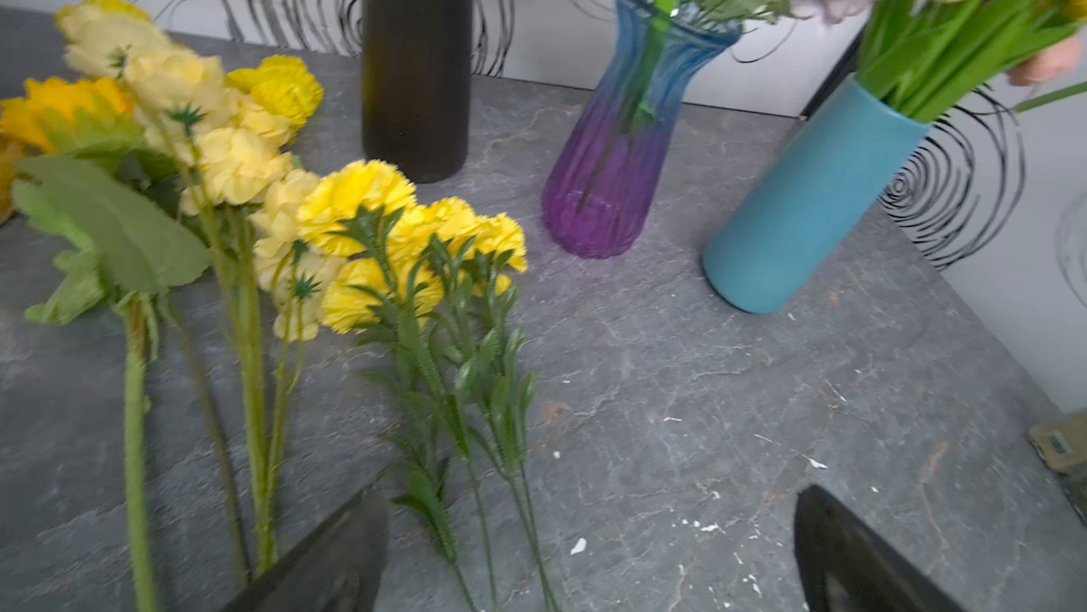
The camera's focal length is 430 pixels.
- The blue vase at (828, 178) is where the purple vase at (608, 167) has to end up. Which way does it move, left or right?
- Right.
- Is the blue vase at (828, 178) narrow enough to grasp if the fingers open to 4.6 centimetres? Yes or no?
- No.
